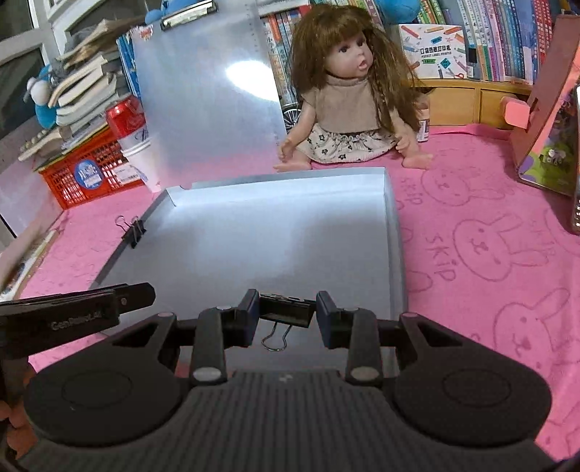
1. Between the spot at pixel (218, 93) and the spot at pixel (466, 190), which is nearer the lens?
The spot at pixel (466, 190), I think.
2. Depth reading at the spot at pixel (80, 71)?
It's about 32.9 centimetres away.
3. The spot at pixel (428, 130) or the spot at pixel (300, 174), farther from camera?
I'd go with the spot at pixel (428, 130).
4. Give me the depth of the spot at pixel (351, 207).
28.5 centimetres or so.
